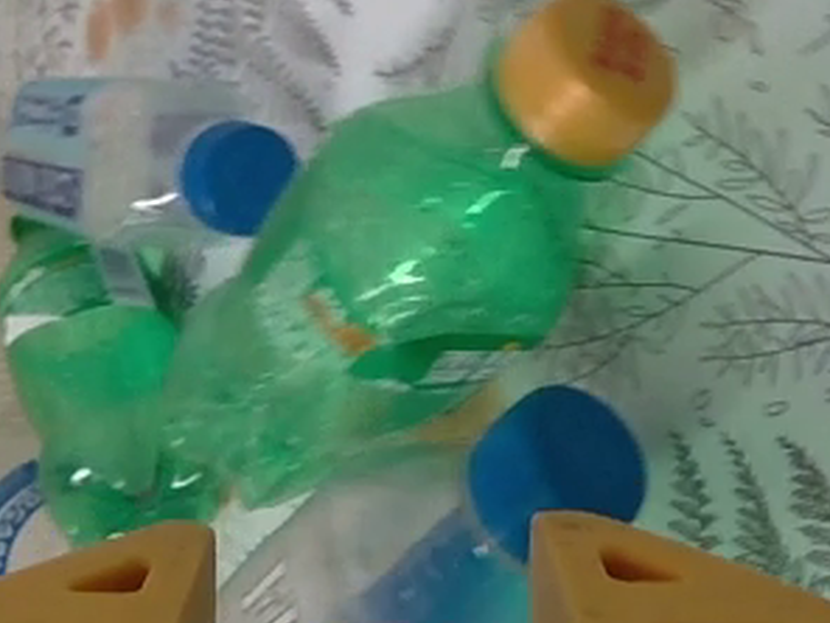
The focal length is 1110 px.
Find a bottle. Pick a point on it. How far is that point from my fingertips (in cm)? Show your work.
Where the fingertips would meet: pixel (374, 572), depth: about 9.4 cm
Bottle: pixel (410, 262), depth: about 20.9 cm
Forward = object depth - fingertip depth = 20.9 - 9.4 = 11.5 cm
Right of the fingertips: about 0.8 cm
Down from the fingertips: about -1.7 cm
Straight-line distance = sqrt(forward^2 + right^2 + down^2) = sqrt(11.5^2 + 0.8^2 + (-1.7)^2) = 11.7 cm
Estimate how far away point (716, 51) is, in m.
0.212
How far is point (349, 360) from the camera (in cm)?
22.1
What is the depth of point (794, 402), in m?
0.198
